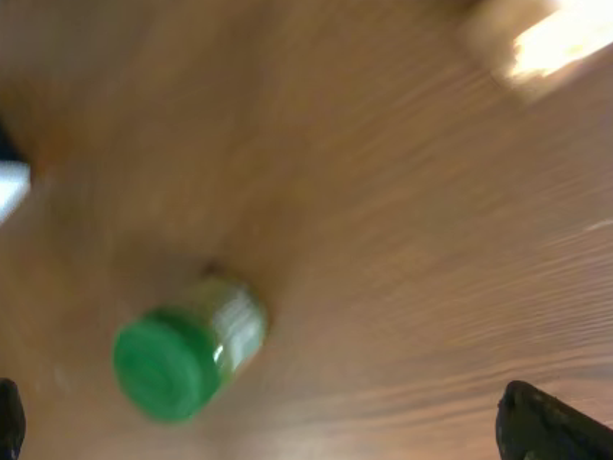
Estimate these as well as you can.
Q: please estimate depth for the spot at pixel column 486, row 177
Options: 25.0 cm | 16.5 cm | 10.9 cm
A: 25.0 cm
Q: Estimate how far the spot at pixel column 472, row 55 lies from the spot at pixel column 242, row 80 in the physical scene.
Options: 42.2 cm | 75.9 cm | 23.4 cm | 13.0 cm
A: 13.0 cm
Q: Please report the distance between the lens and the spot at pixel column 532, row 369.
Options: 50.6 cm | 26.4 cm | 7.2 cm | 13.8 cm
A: 26.4 cm
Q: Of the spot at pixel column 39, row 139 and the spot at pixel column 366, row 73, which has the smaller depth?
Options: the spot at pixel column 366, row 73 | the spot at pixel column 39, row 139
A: the spot at pixel column 366, row 73
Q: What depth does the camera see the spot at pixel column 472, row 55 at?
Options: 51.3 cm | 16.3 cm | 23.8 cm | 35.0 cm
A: 23.8 cm
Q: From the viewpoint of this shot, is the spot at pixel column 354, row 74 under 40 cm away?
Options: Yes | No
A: Yes
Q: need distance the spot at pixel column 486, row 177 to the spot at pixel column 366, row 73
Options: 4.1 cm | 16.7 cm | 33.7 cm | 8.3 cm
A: 8.3 cm
